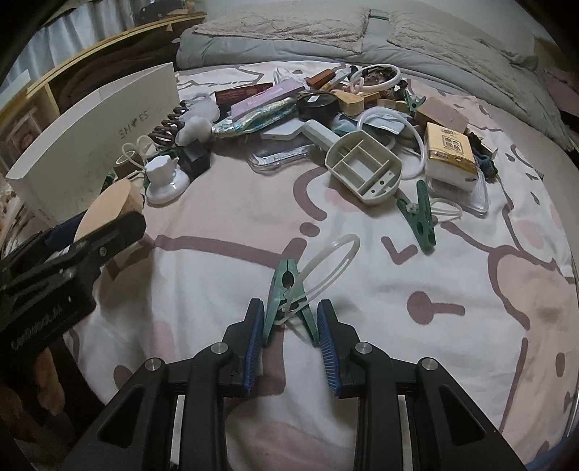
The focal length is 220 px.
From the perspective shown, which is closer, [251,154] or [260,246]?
[260,246]

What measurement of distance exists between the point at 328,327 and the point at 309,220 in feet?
0.31

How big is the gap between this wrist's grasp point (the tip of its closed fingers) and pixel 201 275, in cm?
6.6

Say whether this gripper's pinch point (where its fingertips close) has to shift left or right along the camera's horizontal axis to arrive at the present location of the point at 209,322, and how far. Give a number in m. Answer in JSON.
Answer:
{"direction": "left", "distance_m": 0.050}

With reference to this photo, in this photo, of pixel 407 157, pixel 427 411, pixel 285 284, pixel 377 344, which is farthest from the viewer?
pixel 407 157

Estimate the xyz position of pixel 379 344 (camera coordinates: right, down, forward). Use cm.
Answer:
(4.8, 5.2, 10.8)

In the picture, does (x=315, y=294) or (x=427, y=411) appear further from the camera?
(x=315, y=294)

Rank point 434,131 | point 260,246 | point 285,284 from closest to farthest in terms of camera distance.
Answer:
point 285,284 → point 260,246 → point 434,131

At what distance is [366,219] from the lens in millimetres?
165

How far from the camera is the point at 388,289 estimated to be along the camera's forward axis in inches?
5.05

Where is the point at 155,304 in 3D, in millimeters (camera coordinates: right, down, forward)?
(-94, 38, 130)

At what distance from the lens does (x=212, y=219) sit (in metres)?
0.17

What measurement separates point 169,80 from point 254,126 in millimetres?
249

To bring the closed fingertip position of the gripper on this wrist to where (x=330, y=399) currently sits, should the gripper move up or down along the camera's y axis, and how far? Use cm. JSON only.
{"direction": "down", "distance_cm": 3.9}

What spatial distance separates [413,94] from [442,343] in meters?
0.51

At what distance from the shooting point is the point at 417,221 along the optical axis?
151 mm

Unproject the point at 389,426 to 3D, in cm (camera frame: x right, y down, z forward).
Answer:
(2.4, 4.4, 3.9)

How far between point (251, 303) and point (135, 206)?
0.317ft

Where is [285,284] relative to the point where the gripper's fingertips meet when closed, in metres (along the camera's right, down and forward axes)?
(-0.005, -0.016, 0.001)

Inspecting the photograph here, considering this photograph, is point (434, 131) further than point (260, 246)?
Yes

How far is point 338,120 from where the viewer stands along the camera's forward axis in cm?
21.0

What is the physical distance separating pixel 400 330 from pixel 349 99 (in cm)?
23.5

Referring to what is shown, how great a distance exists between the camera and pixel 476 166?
0.488ft

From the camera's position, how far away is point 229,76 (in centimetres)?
43.2

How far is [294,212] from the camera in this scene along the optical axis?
0.564ft

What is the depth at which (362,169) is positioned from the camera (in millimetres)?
174

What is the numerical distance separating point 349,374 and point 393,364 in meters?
0.02
